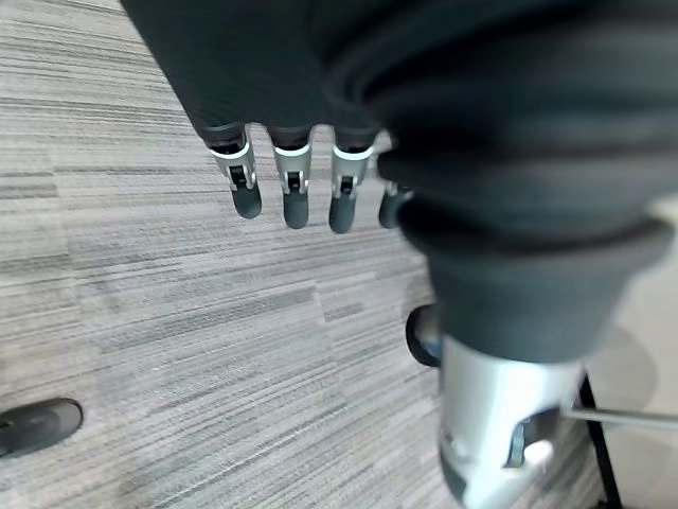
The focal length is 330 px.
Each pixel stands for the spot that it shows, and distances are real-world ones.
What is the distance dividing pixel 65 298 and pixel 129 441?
22.5cm

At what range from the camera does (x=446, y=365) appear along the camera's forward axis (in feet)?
0.242

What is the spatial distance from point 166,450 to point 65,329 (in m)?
0.229

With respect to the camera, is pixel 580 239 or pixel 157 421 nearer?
pixel 580 239

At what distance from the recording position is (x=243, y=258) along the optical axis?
0.620 m

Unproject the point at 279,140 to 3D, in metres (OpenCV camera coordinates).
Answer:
(-0.027, -0.054, 0.135)

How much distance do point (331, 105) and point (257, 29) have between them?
0.024 m

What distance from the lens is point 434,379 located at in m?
0.854

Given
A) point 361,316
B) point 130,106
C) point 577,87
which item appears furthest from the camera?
point 361,316

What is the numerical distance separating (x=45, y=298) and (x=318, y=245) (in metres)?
0.450

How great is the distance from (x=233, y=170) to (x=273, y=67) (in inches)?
3.25

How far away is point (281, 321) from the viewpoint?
641mm

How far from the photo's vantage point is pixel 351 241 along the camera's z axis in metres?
0.773

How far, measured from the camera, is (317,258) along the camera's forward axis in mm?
711

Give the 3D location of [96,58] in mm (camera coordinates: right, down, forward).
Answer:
(-406, -350, 539)

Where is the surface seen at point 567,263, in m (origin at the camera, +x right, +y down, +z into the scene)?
(0.035, -0.002, 0.053)

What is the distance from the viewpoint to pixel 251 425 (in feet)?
1.905

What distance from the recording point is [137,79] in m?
0.568

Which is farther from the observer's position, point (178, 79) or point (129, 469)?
point (129, 469)

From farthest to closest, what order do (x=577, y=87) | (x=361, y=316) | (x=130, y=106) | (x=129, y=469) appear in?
(x=361, y=316) > (x=130, y=106) > (x=129, y=469) > (x=577, y=87)

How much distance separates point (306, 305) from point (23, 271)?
429mm

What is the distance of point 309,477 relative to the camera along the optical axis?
62.4 cm

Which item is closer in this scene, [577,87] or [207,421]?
[577,87]
